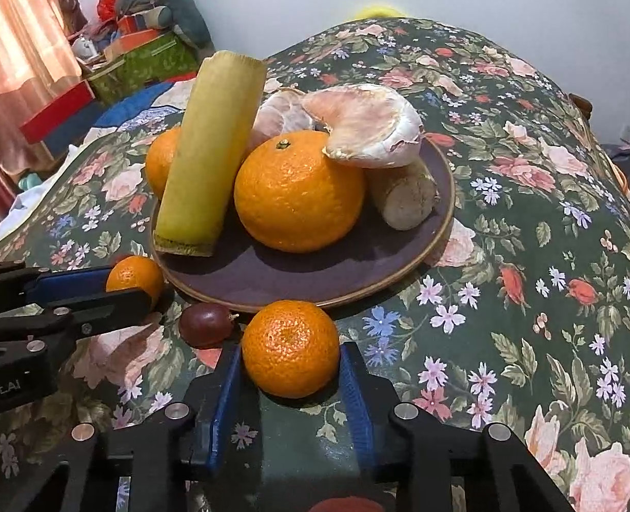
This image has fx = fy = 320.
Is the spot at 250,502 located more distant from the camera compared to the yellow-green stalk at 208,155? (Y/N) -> N
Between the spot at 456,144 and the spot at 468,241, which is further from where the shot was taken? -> The spot at 456,144
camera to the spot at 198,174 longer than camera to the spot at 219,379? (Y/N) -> Y
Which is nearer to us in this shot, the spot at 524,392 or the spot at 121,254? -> The spot at 524,392
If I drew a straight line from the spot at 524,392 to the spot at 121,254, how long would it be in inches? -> 9.9 inches
